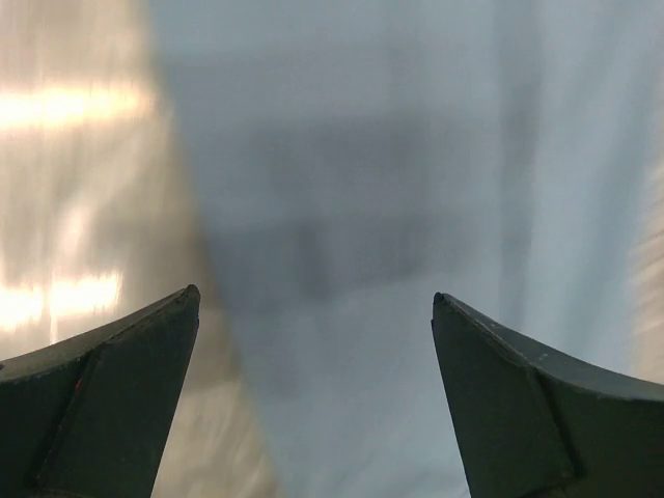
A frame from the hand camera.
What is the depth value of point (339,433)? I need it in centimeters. 23.3 centimeters.
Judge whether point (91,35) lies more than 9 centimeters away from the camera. Yes.
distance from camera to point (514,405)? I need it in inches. 3.3 inches.
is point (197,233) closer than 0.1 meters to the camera No.
